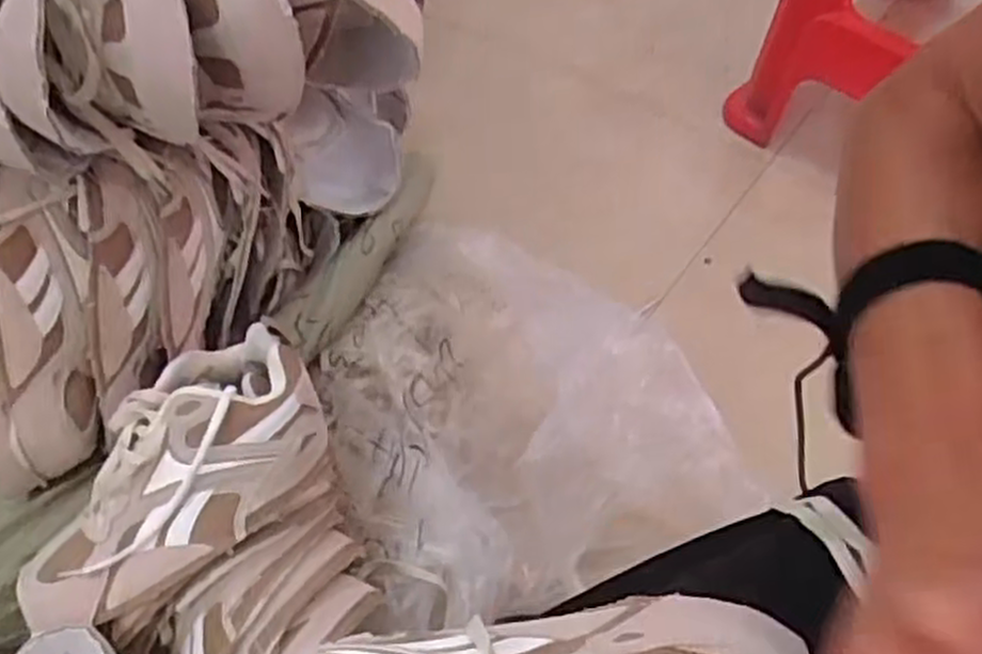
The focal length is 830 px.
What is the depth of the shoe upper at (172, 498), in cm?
55.2
